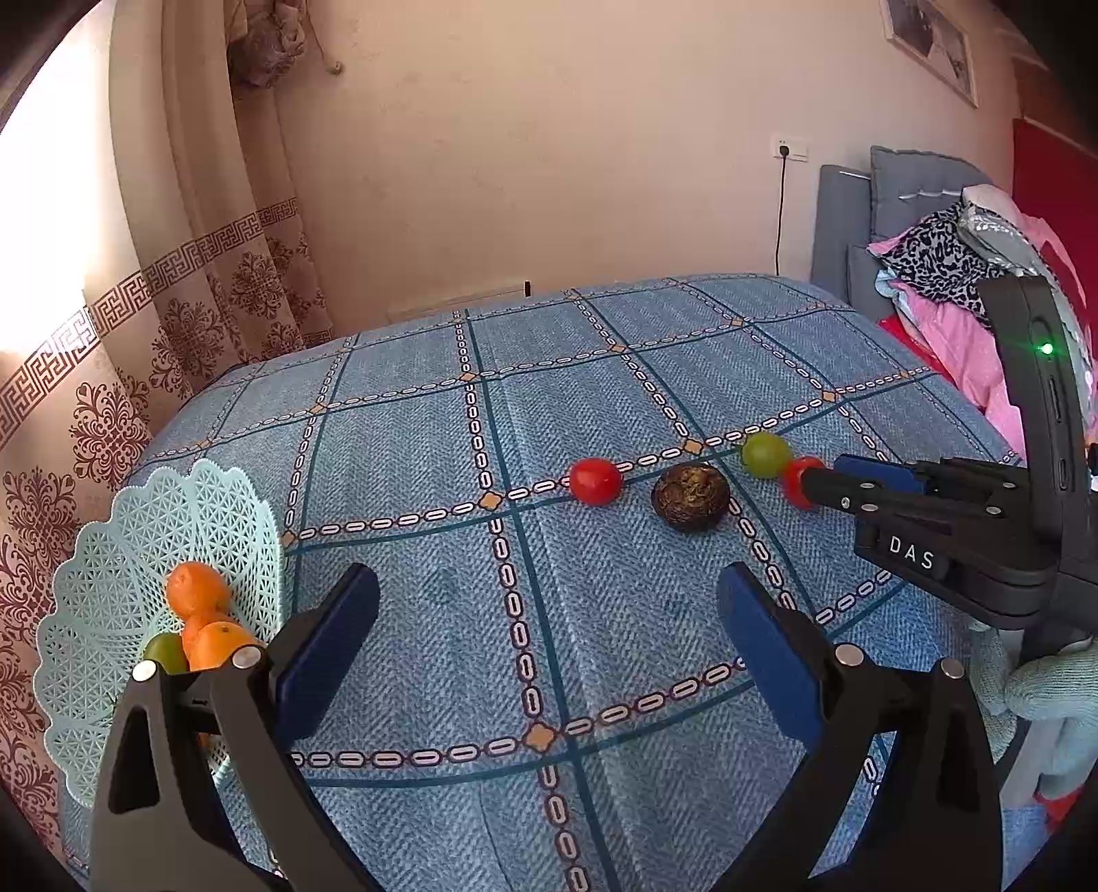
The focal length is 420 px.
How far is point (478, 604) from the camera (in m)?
0.189
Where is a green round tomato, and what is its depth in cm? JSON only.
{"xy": [768, 453], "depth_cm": 21.6}
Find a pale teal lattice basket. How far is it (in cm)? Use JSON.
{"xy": [207, 515], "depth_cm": 19.6}
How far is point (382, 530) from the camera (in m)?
0.222
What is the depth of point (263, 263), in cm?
62.1
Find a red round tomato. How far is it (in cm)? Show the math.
Position in the image: (592, 478)
Edges: (569, 481), (622, 481)
Span in pixels = 622 − 569 = 53 px
Actual span ≈ 2.8 cm
Depth = focal length × actual span / span in pixels = 420 × 2.8 / 53 = 22.2 cm
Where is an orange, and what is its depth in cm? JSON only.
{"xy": [196, 587], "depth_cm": 15.6}
